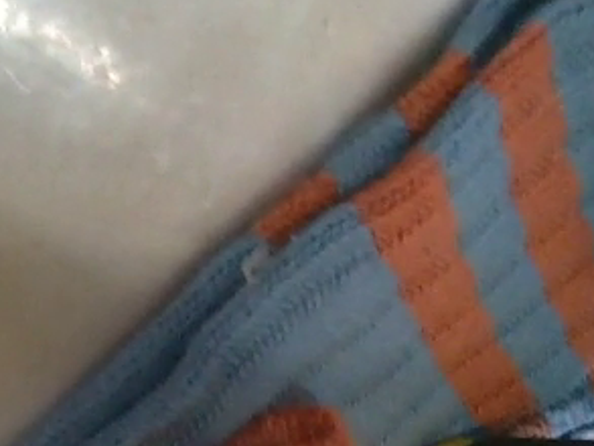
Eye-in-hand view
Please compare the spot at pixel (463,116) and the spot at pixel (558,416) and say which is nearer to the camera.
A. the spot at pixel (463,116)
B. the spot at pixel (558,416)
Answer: A. the spot at pixel (463,116)
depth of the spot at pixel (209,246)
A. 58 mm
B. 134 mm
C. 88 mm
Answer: C. 88 mm
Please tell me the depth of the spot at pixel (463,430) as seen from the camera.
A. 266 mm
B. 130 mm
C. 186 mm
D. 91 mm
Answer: B. 130 mm
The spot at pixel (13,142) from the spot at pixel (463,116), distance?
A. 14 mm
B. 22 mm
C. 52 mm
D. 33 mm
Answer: C. 52 mm
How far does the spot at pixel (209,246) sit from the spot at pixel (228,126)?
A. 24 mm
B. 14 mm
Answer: B. 14 mm
